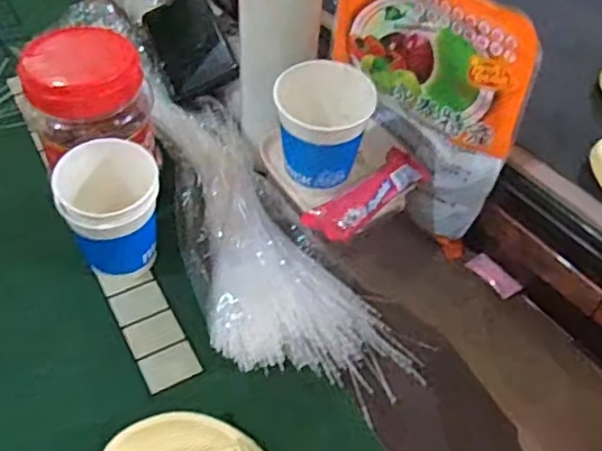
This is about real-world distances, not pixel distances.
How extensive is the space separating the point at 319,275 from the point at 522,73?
8.00 inches

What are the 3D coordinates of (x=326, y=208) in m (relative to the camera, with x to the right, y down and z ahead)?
(0.018, -0.013, 0.455)

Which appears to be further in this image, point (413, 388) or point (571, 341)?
point (571, 341)

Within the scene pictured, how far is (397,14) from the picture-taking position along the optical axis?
1.499 feet

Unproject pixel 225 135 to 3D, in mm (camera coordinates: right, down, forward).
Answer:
(-67, -80, 563)

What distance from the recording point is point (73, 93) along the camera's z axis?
451 mm

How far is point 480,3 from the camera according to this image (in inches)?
15.34

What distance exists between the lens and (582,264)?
0.470m

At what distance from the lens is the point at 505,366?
1.570 ft

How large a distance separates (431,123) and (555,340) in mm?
196

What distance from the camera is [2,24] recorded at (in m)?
0.725

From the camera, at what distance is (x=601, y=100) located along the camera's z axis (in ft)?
1.665

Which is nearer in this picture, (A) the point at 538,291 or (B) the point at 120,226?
(B) the point at 120,226

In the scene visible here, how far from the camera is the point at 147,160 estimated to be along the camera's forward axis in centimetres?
46.4

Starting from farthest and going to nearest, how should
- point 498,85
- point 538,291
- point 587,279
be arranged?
point 538,291
point 587,279
point 498,85

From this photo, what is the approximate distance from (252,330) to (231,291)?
0.035 meters

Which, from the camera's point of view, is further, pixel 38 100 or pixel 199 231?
pixel 199 231

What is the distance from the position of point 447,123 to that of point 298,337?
0.191 metres

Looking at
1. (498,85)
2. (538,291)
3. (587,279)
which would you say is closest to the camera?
(498,85)

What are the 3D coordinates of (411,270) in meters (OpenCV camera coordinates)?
(0.094, 0.039, 0.536)

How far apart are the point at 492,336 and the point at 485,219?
0.097m

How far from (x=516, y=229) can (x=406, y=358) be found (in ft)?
0.461

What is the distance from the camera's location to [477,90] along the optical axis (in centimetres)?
43.4
